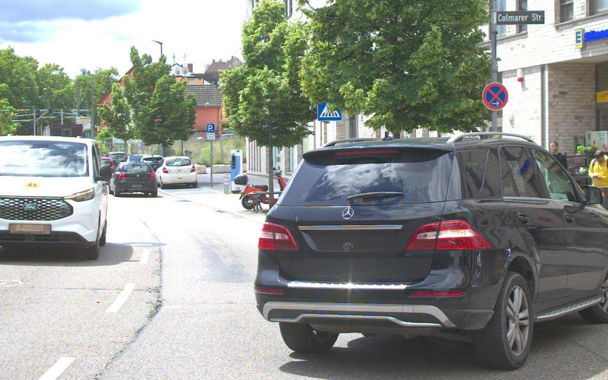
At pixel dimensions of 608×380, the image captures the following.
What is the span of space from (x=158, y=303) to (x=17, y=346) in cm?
363

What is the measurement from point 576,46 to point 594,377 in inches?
764

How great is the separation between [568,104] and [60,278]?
638 inches

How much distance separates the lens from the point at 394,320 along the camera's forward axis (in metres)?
7.91

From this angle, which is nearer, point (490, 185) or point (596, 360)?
point (490, 185)

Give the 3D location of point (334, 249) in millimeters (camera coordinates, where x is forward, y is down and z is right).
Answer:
(8298, 422, 216)

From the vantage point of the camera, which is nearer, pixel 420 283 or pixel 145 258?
pixel 420 283

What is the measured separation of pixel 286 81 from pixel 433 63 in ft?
51.7

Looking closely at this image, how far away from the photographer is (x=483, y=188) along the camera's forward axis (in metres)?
8.22

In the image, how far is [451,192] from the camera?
26.4 ft

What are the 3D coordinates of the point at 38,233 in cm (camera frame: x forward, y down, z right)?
(1733, 65, -395)

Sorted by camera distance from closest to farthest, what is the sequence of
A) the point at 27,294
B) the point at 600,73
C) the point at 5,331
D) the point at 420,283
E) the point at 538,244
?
the point at 420,283
the point at 538,244
the point at 5,331
the point at 27,294
the point at 600,73

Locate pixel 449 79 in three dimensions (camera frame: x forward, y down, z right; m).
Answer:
(17.54, -1.65, 2.18)

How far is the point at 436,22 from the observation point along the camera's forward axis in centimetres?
1865

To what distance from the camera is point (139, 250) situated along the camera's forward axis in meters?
20.4

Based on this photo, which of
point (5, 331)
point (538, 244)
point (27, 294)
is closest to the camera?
point (538, 244)

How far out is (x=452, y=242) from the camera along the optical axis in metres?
7.86

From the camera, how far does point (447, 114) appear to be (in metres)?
17.7

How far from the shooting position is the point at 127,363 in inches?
360

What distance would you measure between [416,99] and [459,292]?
10376 mm

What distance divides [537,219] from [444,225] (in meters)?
1.20

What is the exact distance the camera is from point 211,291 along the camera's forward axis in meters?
14.4

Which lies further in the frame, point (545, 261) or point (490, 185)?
point (545, 261)
